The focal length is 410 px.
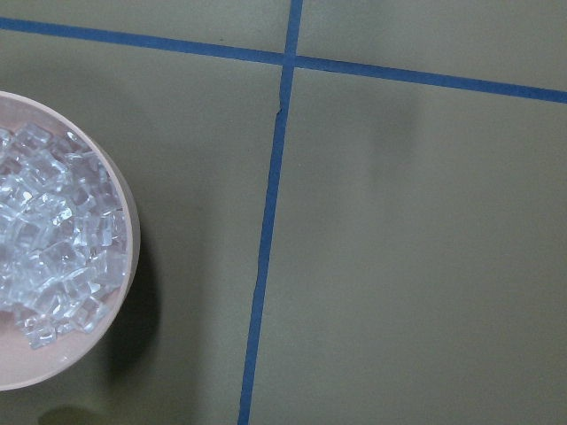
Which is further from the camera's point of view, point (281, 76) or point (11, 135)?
point (281, 76)

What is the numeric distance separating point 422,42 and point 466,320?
0.835 ft

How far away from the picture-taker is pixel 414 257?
372mm

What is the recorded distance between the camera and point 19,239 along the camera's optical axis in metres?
0.306

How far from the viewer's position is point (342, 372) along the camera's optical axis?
0.377 metres

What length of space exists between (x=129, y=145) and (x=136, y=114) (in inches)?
1.10

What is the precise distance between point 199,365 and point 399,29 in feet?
1.146

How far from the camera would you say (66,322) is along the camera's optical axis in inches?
12.35

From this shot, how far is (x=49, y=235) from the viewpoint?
308 mm

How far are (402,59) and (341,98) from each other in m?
0.064

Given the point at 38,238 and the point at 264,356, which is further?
the point at 264,356

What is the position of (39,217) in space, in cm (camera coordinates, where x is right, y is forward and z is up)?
(-18.4, 30.7, -0.5)

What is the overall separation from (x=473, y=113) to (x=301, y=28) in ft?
0.557

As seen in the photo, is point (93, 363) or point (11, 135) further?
point (93, 363)

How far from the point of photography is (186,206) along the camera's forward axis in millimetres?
365

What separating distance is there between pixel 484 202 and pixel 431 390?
180 mm

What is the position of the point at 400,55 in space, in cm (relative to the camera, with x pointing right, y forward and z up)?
(10.1, 36.0, 13.7)

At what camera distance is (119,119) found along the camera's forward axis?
360mm

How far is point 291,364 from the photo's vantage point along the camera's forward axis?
0.376 metres

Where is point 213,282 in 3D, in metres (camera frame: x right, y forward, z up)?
(-0.064, 0.370, -0.065)

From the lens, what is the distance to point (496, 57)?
362mm
